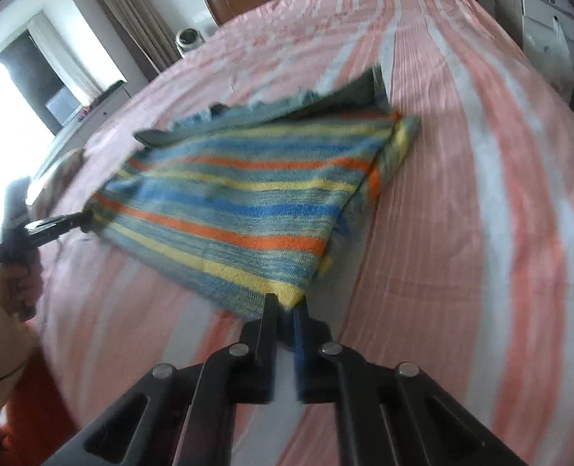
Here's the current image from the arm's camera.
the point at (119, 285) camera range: 8in
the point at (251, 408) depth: 4in
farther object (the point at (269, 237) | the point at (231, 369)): The point at (269, 237)
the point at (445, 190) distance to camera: 6in
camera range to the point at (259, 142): 9in
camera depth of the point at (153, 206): 9in
